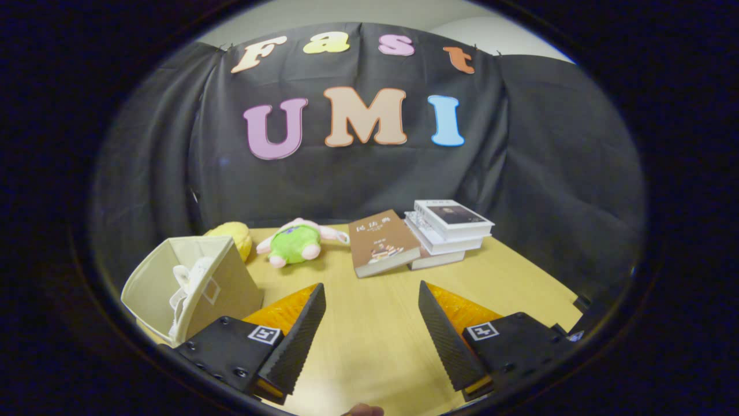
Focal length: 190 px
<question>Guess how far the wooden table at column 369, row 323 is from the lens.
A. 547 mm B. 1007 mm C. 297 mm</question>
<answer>C</answer>
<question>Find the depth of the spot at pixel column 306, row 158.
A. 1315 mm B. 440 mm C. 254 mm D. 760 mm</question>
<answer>D</answer>
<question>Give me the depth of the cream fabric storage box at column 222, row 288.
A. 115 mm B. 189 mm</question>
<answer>B</answer>
